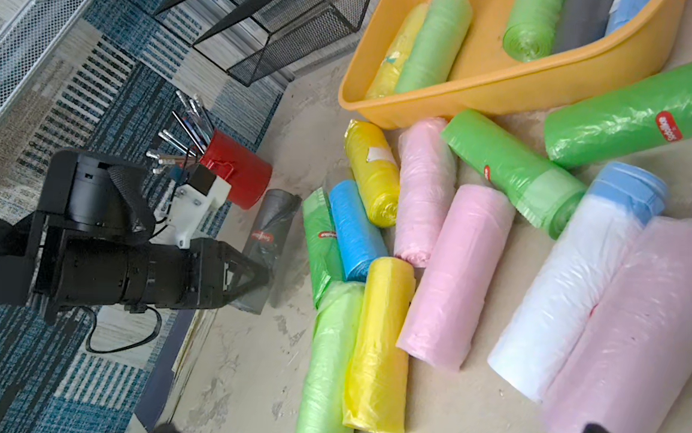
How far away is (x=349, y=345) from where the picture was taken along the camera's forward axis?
1.162 feet

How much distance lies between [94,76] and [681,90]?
32.67 inches

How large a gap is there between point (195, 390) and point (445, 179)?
45.6 centimetres

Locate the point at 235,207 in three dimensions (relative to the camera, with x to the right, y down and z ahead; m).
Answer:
(-0.207, -0.016, 0.793)

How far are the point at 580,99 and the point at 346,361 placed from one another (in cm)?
28.1

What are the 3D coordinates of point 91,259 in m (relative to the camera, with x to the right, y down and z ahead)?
(-0.213, 0.034, 0.360)

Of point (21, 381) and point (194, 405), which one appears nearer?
point (194, 405)

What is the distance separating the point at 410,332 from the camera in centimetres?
29.5

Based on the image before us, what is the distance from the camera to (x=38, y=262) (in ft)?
1.110

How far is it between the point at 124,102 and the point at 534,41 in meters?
0.703

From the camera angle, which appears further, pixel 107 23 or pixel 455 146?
pixel 107 23

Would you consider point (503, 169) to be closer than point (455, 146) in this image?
Yes

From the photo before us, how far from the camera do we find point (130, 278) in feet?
1.253

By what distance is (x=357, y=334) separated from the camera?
1.177 feet

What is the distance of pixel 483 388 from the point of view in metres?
0.287

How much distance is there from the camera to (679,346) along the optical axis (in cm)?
18.5

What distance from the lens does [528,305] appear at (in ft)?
0.811

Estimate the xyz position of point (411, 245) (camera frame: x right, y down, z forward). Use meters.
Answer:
(0.059, 0.023, 0.348)

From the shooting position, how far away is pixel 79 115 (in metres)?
0.725

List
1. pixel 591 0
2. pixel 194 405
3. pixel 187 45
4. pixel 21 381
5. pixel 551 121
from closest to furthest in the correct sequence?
pixel 551 121 < pixel 591 0 < pixel 194 405 < pixel 21 381 < pixel 187 45

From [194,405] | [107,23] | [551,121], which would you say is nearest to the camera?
[551,121]

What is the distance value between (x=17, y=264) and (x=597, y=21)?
0.490 metres

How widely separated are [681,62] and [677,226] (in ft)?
0.515
